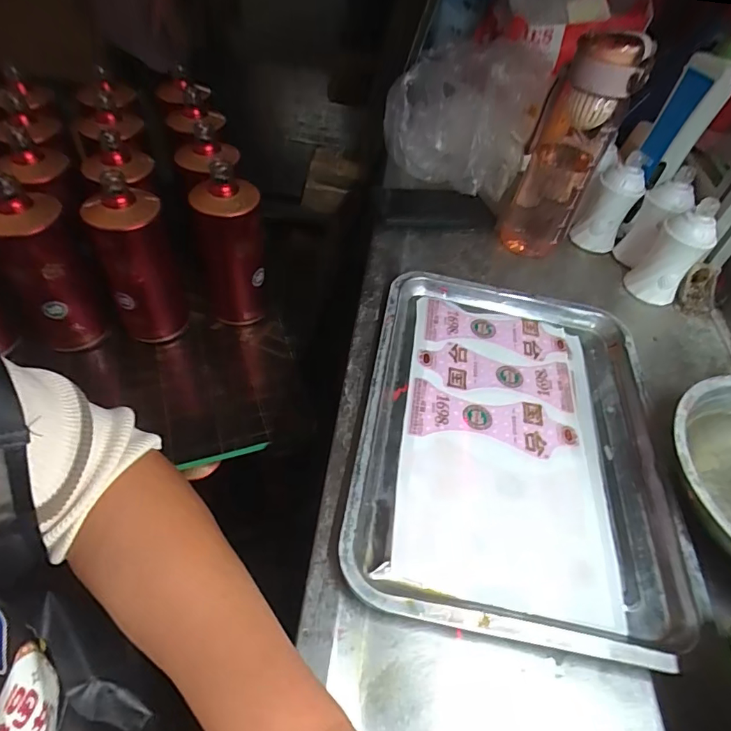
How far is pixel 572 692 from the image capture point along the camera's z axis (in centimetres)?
30.6

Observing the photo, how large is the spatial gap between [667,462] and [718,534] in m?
0.066

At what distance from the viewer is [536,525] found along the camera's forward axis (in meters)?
0.373

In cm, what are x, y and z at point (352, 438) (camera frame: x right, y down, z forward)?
(-1.1, 6.0, 39.5)

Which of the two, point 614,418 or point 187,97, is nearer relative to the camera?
point 614,418

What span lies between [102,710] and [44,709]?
3.23 inches

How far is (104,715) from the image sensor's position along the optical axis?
29.8 cm

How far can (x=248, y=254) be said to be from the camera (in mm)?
576

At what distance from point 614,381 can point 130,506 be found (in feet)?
1.415

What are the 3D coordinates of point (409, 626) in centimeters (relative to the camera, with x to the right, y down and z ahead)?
(2.8, 17.1, 31.6)

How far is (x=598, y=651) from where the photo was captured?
30.2cm

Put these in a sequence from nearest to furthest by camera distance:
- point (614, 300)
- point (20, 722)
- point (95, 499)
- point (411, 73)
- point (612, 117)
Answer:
point (20, 722) → point (95, 499) → point (612, 117) → point (614, 300) → point (411, 73)

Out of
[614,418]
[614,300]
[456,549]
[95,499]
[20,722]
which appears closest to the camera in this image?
[20,722]

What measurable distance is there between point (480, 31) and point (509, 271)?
444 mm

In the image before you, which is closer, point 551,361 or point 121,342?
point 551,361

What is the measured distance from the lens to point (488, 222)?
632mm

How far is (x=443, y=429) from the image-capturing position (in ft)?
1.381

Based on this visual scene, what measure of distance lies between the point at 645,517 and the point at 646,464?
0.047m

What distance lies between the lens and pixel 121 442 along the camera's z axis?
296mm

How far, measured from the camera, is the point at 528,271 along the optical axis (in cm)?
60.8

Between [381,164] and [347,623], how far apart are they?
0.661 meters

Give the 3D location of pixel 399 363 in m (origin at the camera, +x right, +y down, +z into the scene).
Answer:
(0.032, -0.002, 0.456)

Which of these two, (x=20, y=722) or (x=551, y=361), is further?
(x=551, y=361)
